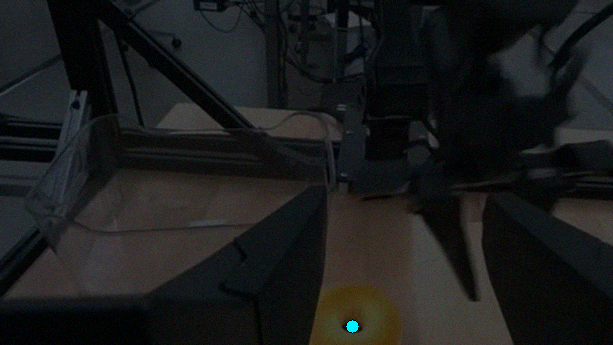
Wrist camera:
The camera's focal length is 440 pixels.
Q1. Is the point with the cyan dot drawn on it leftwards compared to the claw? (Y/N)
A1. Y.

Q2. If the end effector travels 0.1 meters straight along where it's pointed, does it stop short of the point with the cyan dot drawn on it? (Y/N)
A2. Y.

